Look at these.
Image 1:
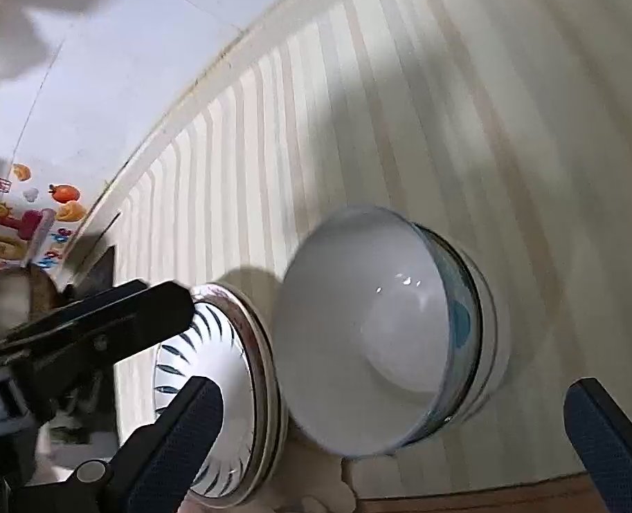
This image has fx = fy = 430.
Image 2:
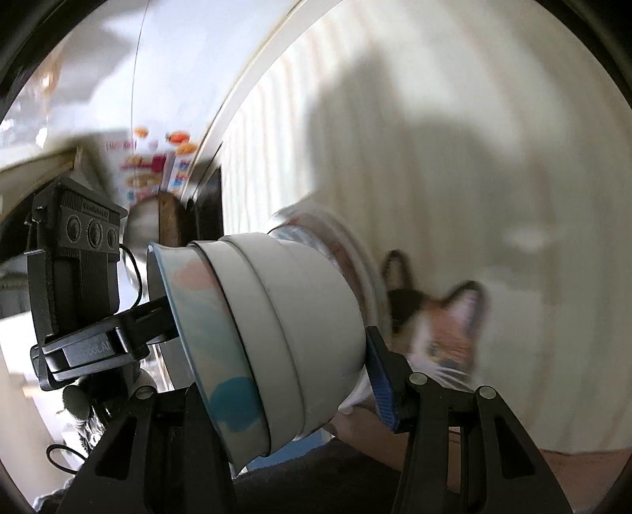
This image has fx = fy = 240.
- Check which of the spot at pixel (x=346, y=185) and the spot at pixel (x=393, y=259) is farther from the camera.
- The spot at pixel (x=346, y=185).
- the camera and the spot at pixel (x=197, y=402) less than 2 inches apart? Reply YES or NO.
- NO.
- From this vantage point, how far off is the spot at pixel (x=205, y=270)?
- 2.9 inches.
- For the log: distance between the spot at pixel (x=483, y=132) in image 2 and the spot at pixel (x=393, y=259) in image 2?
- 4.6 inches.
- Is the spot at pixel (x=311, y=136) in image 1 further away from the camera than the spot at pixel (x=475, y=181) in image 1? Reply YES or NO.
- YES.
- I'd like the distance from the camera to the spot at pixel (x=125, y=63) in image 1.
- 17.8 inches.
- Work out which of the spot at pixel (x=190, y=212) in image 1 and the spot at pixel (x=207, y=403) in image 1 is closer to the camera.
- The spot at pixel (x=207, y=403) in image 1.
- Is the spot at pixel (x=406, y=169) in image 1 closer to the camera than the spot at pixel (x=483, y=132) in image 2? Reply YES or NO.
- NO.
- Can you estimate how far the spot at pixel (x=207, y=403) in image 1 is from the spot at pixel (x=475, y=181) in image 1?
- 8.9 inches.
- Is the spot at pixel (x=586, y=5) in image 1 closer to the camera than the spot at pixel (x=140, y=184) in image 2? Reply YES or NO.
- YES.
